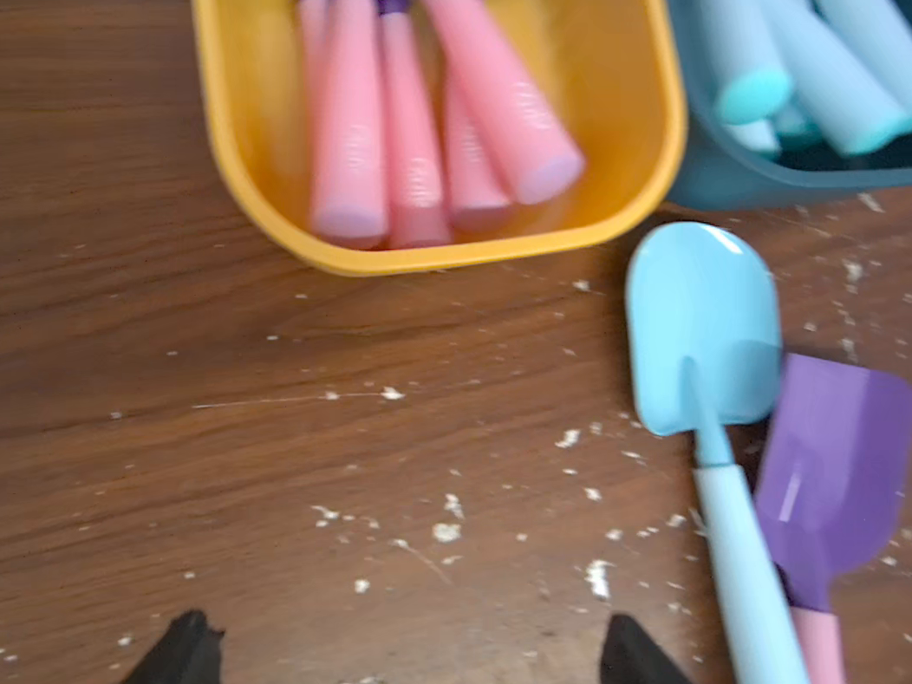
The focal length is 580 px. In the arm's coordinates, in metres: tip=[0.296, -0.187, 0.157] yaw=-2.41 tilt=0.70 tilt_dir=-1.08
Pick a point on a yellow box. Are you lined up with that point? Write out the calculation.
Yellow box: at (581, 8)
Going straight down, the gripper lands at: (329, 485)
Gap right in the picture ~ 0.106 m
Gap up in the picture ~ 0.190 m
Picture right, in the arm's axes = (cos(yaw), sin(yaw)) = (cos(-2.41), sin(-2.41)) = (-0.744, -0.668)
Picture up, in the arm's axes = (-sin(yaw), cos(yaw)) = (0.668, -0.744)
Move = gap right * picture right + gap up * picture up = 0.106 * (-0.744, -0.668) + 0.190 * (0.668, -0.744) = (0.048, -0.212) m
Goal = tip + move = (0.296, -0.187) + (0.048, -0.212) = (0.344, -0.399) m
Length of the move = sqrt(0.048**2 + (-0.212)**2) = 0.217 m
Lined up (within 0.02 m)? 0.217 >= 0.02, so no
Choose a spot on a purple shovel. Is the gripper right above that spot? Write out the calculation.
Purple shovel: at (841, 427)
Going straight down, the gripper lands at: (329, 485)
Gap right in the picture ~ 0.228 m
Gap up in the picture ~ 0.019 m
Picture right, in the arm's axes = (cos(yaw), sin(yaw)) = (cos(-2.41), sin(-2.41)) = (-0.744, -0.668)
Picture up, in the arm's axes = (-sin(yaw), cos(yaw)) = (0.668, -0.744)
Move = gap right * picture right + gap up * picture up = 0.228 * (-0.744, -0.668) + 0.019 * (0.668, -0.744) = (-0.157, -0.166) m
Goal = tip + move = (0.296, -0.187) + (-0.157, -0.166) = (0.139, -0.353) m
Length of the move = sqrt((-0.157)**2 + (-0.166)**2) = 0.228 m
Lined up (within 0.02 m)? 0.228 >= 0.02, so no
